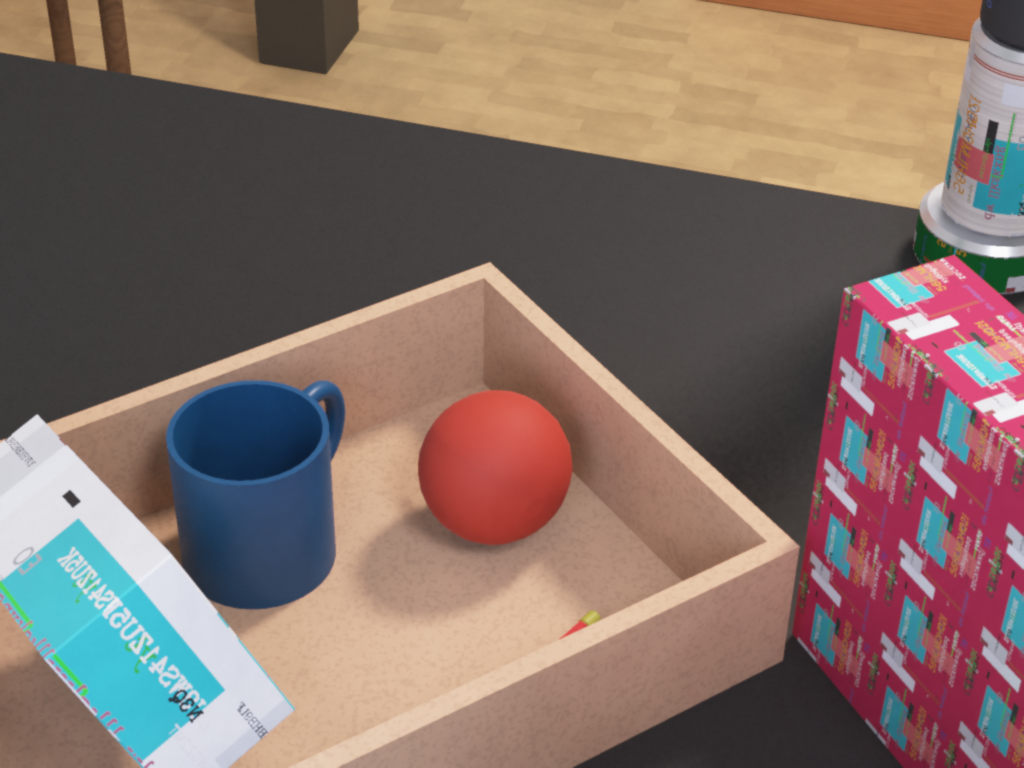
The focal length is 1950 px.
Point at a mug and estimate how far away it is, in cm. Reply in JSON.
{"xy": [259, 519], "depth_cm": 91.0}
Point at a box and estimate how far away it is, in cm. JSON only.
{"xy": [123, 615], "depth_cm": 74.3}
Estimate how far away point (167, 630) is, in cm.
75.5
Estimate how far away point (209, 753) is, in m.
0.78
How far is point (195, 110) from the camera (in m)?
1.31
